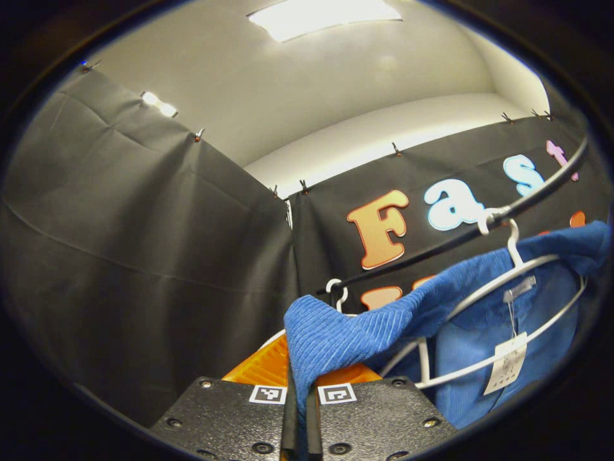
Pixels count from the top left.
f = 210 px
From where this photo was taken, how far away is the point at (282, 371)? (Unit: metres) 0.085
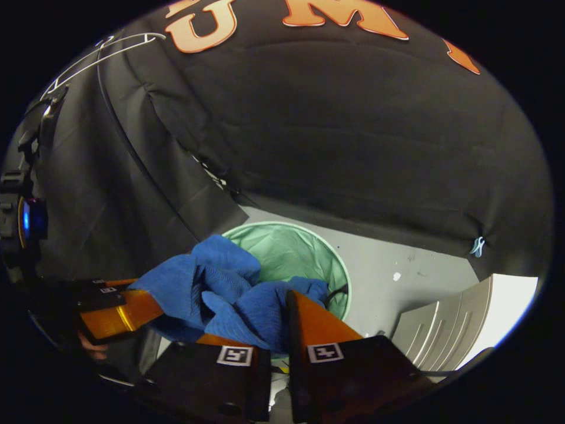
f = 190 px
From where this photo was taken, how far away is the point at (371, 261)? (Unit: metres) 0.838
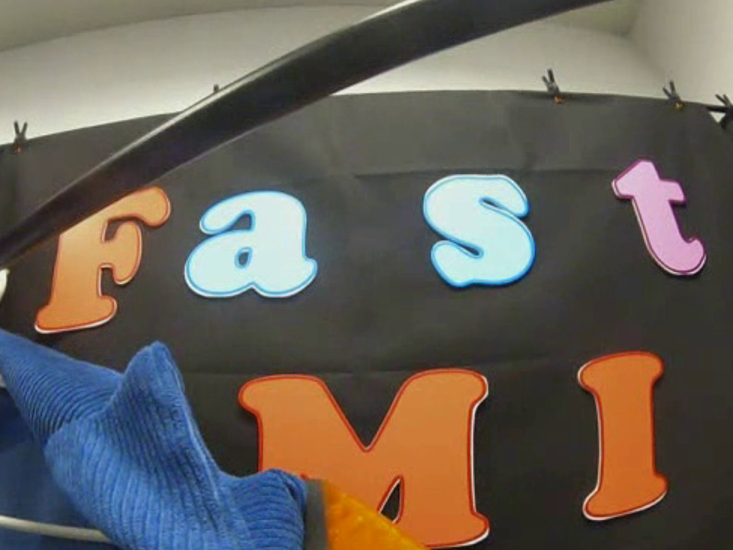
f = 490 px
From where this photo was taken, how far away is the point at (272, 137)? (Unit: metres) 0.845
